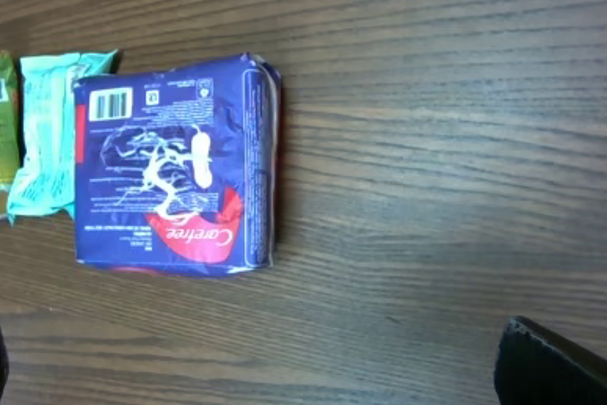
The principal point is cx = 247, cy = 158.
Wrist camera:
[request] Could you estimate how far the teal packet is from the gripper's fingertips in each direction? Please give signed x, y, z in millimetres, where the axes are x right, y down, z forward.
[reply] (-147, -9, 267)
